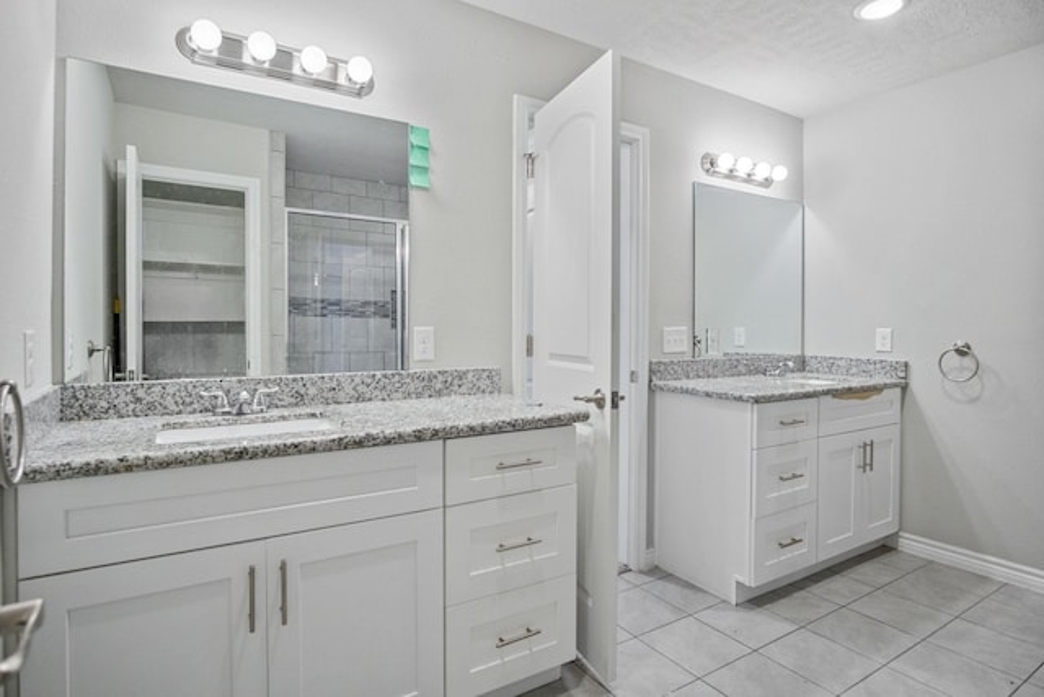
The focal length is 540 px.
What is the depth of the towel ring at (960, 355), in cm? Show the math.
Opposite edges: (936, 363), (980, 363)
True span ≈ 20.6 cm
Apparent span = 980 − 936 = 44 px
Depth = focal length × true span / apparent span = 540 × 20.6 / 44 = 252.8 cm
